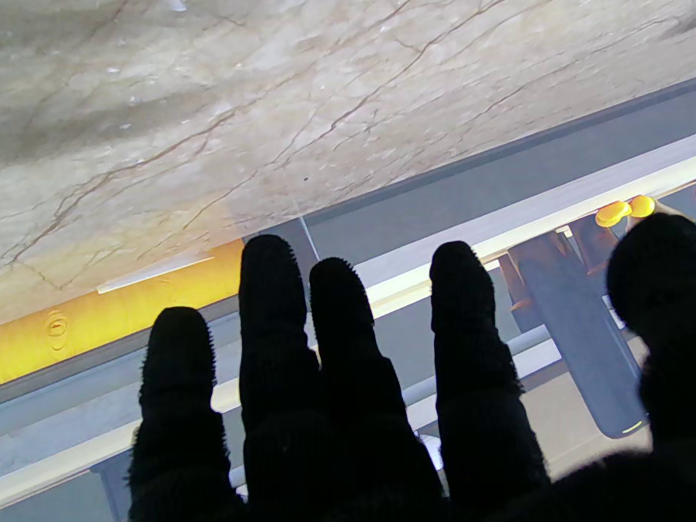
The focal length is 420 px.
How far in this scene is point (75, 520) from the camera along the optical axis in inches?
17.06

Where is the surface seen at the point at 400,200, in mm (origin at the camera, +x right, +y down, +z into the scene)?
(70, -78, 546)

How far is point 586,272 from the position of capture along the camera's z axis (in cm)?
54.2

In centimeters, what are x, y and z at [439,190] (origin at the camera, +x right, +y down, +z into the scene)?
(12.4, -9.5, 55.6)

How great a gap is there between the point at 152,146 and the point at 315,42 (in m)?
0.111

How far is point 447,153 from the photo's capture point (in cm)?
49.1

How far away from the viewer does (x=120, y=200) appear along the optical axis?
0.299 meters

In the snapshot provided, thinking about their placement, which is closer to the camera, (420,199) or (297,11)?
(297,11)

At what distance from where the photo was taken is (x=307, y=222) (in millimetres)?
519

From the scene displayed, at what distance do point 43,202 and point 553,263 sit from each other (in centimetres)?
53.3

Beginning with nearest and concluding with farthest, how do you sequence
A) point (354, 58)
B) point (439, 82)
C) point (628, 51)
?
point (354, 58) → point (439, 82) → point (628, 51)

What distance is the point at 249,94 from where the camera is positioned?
0.237 metres

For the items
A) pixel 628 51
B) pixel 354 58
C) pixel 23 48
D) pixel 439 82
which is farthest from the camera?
pixel 628 51

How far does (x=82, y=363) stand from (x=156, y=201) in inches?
10.17

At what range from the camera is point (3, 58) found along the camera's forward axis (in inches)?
6.40

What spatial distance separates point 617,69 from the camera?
0.427m

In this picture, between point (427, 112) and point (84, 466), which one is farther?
point (84, 466)

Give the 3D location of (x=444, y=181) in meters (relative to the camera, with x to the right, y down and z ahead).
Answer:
(0.131, -0.107, 0.561)

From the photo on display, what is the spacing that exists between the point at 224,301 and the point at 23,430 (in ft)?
0.766

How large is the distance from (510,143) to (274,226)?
1.089ft

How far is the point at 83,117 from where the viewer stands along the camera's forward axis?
0.683ft

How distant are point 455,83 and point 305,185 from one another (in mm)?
166

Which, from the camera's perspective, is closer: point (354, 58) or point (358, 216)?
point (354, 58)
